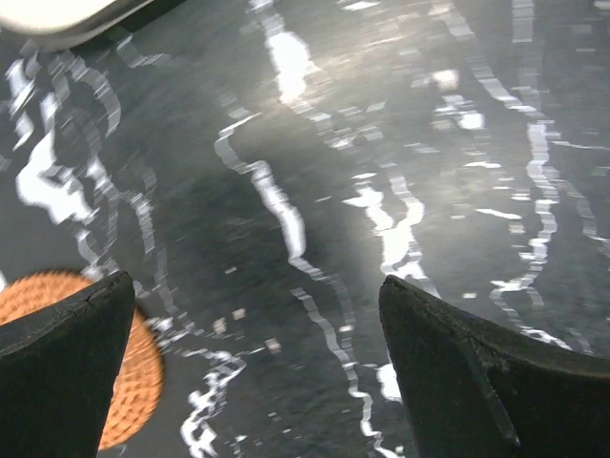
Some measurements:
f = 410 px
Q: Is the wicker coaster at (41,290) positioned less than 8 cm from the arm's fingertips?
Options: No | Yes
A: No
